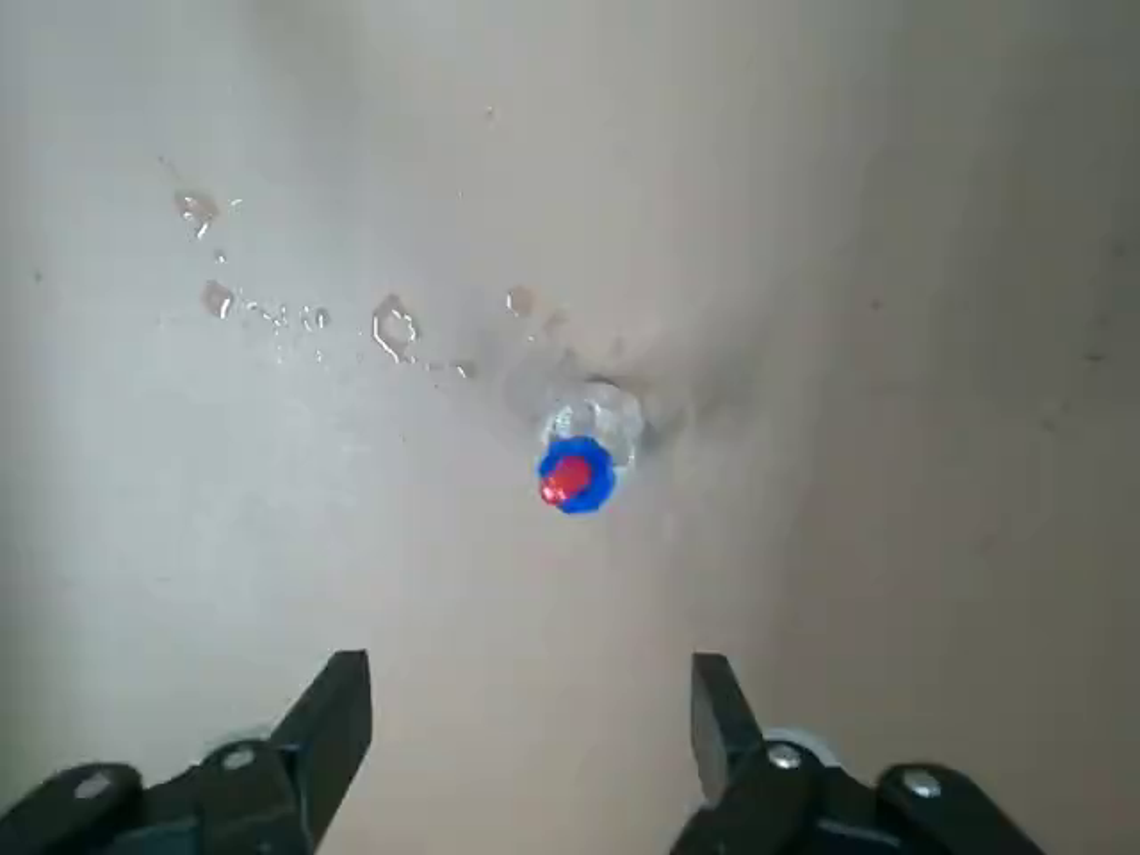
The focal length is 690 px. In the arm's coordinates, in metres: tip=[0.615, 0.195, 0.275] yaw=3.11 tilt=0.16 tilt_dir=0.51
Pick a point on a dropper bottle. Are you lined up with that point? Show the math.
Dropper bottle: at (583, 460)
Where the gripper would land: (604, 479)
Offset right in the picture ≈ -0.009 m
Offset up in the picture ≈ 0.009 m
Picture right, in the arm's axes = (cos(yaw), sin(yaw)) = (cos(3.11), sin(3.11)) = (-1.000, 0.032)
Picture up, in the arm's axes = (-sin(yaw), cos(yaw)) = (-0.032, -1.000)
Move = offset right × picture right + offset up × picture up = -0.009 × (-1.000, 0.032) + 0.009 × (-0.032, -1.000) = (0.009, -0.009) m
New position = tip + move = (0.615, 0.195) + (0.009, -0.009) = (0.624, 0.186) m
Length of the move = √(0.009² + (-0.009)²) = 0.013 m
Lined up (within 0.02 m)? 0.013 < 0.02, so yes
